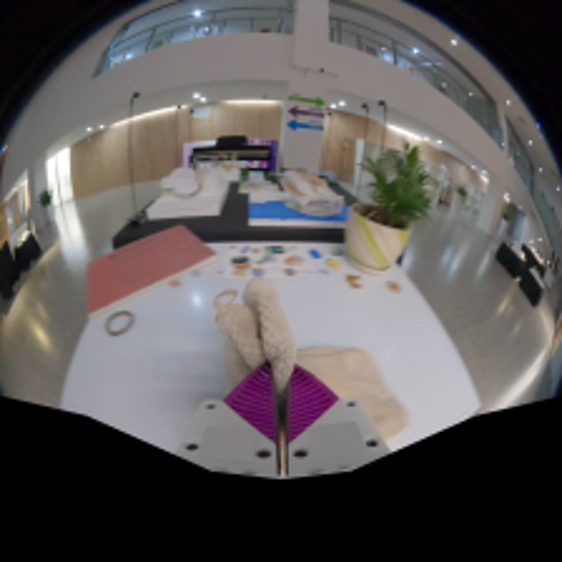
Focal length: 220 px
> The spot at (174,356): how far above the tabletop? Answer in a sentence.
It's 0.000 m up.
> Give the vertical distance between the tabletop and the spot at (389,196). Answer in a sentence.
Its height is 0.219 m.
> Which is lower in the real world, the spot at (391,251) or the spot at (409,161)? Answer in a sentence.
The spot at (391,251) is lower.
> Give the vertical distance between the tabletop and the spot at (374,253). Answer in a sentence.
Its height is 0.076 m.
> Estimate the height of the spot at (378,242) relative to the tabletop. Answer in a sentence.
It's 0.109 m up.
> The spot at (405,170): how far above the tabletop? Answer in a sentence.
It's 0.292 m up.
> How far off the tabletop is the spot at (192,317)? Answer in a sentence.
Its height is 0.000 m.
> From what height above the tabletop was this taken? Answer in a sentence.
The camera is at 0.311 m.
